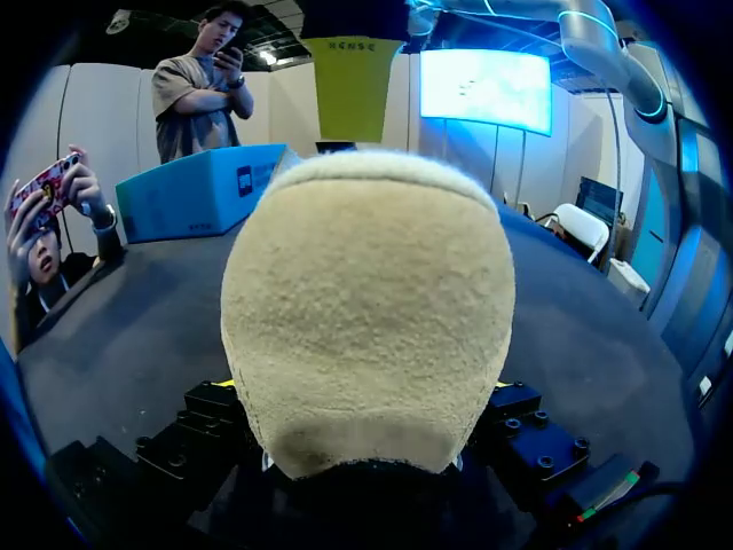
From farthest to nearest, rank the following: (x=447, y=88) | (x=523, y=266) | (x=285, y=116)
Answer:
1. (x=285, y=116)
2. (x=447, y=88)
3. (x=523, y=266)

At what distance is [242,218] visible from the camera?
1.305 ft

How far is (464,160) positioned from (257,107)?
7.127 feet

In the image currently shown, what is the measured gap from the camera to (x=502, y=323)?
1.83 inches

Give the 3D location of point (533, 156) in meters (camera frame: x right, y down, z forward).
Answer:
(1.532, -1.129, 1.591)

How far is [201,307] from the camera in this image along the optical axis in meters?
0.184

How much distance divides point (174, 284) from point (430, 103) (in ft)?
6.795

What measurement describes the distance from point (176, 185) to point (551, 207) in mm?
2659

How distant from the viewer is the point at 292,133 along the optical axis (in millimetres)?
2117

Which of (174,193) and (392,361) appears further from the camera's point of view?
(174,193)

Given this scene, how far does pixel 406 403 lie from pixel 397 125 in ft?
7.774

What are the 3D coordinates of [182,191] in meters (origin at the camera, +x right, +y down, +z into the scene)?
(-0.296, -0.144, 0.293)

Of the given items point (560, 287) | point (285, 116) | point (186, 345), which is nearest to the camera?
point (186, 345)

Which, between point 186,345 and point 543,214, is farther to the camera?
point 543,214

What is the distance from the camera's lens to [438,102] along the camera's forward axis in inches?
58.11

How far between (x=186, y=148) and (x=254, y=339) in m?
0.936

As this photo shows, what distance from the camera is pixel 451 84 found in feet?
4.336

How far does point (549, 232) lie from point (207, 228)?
0.672 m

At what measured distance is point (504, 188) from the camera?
71.99 inches

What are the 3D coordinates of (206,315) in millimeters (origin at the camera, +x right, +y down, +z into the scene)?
(-135, 30, 175)

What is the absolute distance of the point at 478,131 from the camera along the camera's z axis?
164.3cm

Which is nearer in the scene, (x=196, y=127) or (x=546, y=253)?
(x=546, y=253)

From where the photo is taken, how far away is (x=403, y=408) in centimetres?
4.5
